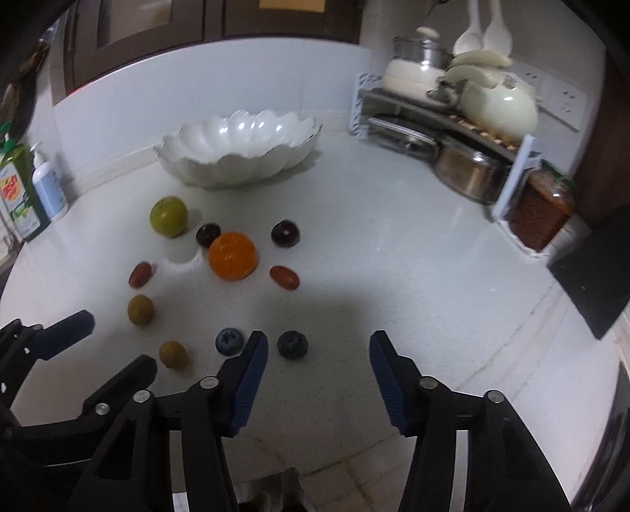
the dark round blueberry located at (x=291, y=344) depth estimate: 17 cm
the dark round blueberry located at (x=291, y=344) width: 2 cm
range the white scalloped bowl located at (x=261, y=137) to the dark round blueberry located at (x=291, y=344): 43 cm
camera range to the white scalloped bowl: 44 cm
